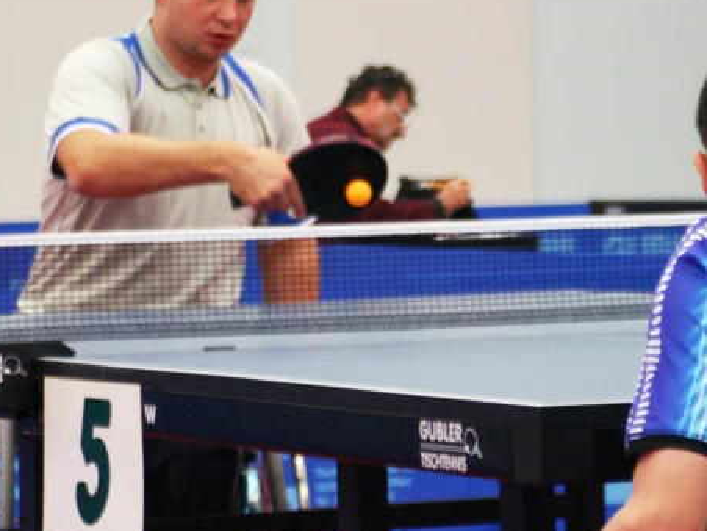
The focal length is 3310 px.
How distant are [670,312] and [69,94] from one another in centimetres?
273

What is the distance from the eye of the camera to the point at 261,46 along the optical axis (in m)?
19.8

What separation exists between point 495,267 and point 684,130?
536 inches

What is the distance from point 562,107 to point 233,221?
15273mm

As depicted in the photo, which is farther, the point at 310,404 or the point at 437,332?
the point at 437,332

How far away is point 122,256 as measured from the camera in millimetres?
5619

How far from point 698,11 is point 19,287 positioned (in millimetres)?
13225

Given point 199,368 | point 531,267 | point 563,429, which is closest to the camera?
point 563,429

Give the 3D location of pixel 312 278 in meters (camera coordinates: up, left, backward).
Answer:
(-0.02, 0.07, -5.69)

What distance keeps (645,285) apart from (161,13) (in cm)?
188

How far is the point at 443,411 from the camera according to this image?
3247 millimetres

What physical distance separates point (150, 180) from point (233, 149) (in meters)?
0.25

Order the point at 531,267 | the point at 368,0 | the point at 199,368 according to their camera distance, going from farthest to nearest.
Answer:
1. the point at 368,0
2. the point at 531,267
3. the point at 199,368

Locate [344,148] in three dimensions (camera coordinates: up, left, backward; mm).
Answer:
(182, 13, -5148)

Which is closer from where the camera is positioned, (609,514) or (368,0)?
(609,514)

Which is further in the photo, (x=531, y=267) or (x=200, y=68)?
(x=531, y=267)

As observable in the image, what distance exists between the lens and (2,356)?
430 cm

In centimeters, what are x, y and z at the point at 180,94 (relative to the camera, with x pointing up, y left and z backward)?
(30, 30, -583)

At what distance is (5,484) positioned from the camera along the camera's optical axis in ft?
19.6

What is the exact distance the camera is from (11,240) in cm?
448

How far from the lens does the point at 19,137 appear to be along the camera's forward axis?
19345 mm

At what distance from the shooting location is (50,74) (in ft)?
63.5

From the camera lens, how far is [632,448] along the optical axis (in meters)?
2.80
